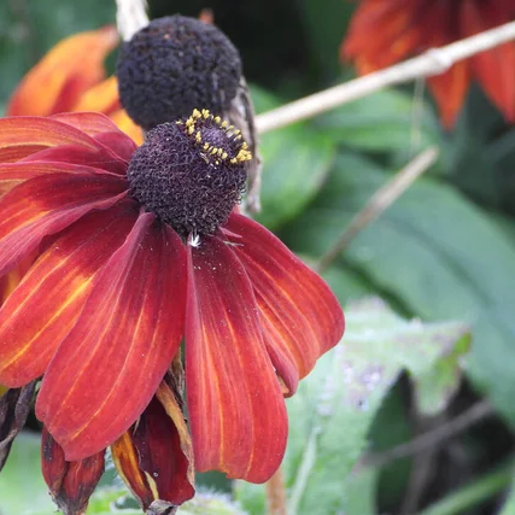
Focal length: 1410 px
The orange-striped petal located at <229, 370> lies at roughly 205 millimeters from the camera.
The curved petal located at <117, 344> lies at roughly 202 millimeters from the camera.
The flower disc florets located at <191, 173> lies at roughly 216 millimeters from the camera.
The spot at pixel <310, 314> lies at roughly 220 millimeters from the camera.
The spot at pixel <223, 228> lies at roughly 224 millimeters from the camera.
